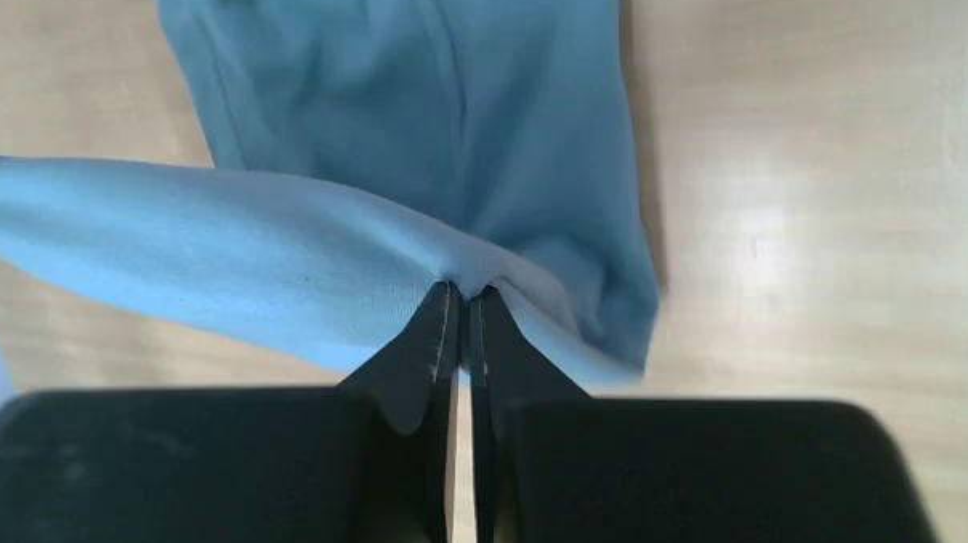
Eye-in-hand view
Which way is the cloth located at (387, 7), left or right of the gripper jaws? Use a full sentence.
Answer:
In this image, the cloth located at (387, 7) sits on the gripper's left.
How far in the gripper's pointing direction does the cloth located at (387, 7) lie beyond the fingertips? Use a full sentence.
Answer:
The approach-axis offset between the TCP and the cloth located at (387, 7) is 18.0 cm.
